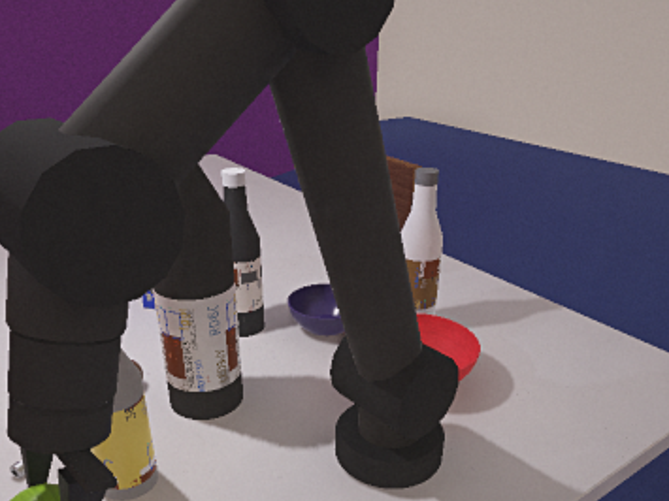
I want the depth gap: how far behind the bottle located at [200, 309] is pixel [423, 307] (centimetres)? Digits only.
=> 22.7
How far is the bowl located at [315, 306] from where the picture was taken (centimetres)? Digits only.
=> 89.8
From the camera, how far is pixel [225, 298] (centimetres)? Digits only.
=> 62.5
